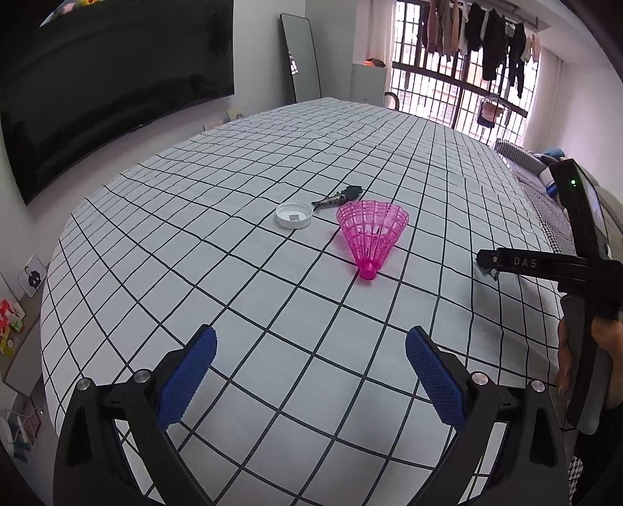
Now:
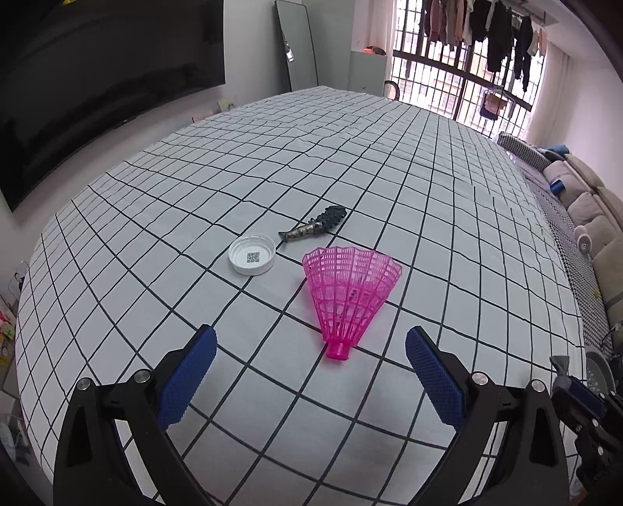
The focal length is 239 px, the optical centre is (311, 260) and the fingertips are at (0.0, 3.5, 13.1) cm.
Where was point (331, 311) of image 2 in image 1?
[361, 241]
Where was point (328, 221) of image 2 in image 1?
[350, 194]
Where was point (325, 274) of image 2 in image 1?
[355, 217]
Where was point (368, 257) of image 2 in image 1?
[385, 206]
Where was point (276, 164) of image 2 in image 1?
[301, 158]
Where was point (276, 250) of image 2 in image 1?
[312, 213]
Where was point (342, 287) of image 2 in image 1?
[369, 225]
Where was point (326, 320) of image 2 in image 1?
[358, 247]
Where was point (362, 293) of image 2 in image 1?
[382, 229]
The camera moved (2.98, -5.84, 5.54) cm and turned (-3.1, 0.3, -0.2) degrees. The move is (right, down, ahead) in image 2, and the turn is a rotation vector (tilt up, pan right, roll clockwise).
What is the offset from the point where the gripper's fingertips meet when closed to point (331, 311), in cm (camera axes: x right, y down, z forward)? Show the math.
Same point in image 1: (361, 241)
Lens distortion: small
Corrected for the turn = (361, 241) rotated by (3.1, -0.3, 0.2) degrees = (360, 228)
Disparity in y = 228 - 311 = -83 px
Pixels from centre = 228 - 260 = -32 px
Depth = (focal length · move down - pixels from centre · move ahead) / disparity = (239 · (-5.84) - (-32) · 5.54) / (-83) = (-1395.76 - (-177.28)) / (-83) = -1218.48 / (-83) = 14.7 cm
Right of the camera = (x - centre x) · depth / focal length = (331 - 311) · 14.7 / 239 = 1.2 cm
Down from the camera = (y - centre y) · depth / focal length = (311 - 260) · 14.7 / 239 = 3.1 cm
Offset = (right, down, depth) - fingertips = (1.2, 3.1, 14.7) - (0.0, 3.5, 13.1) = (1.2, -0.4, 1.6) cm
Would closing now pinch that exact spot? no
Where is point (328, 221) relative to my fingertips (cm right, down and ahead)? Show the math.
Same point in image 1: (350, 194)
Lens distortion: small
Corrected for the turn = (350, 194) rotated by (3.1, -0.3, 0.2) degrees = (350, 180)
Disparity in y = 180 - 221 = -41 px
Pixels from centre = 180 - 260 = -80 px
Depth = (focal length · move down - pixels from centre · move ahead) / disparity = (239 · (-5.84) - (-80) · 5.54) / (-41) = (-1395.76 - (-443.2)) / (-41) = -952.56 / (-41) = 23.2 cm
Right of the camera = (x - centre x) · depth / focal length = (328 - 311) · 23.2 / 239 = 1.7 cm
Down from the camera = (y - centre y) · depth / focal length = (221 - 260) · 23.2 / 239 = -3.8 cm
Offset = (right, down, depth) - fingertips = (1.7, -3.8, 23.2) - (0.0, 3.5, 13.1) = (1.7, -7.3, 10.1) cm
Would closing now pinch that exact spot? no
